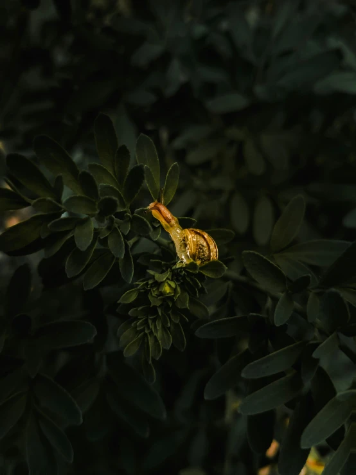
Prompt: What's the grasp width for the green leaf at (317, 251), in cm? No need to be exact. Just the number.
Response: 1

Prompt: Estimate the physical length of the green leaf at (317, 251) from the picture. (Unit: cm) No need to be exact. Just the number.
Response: 3

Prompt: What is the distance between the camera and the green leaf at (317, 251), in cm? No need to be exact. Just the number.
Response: 31

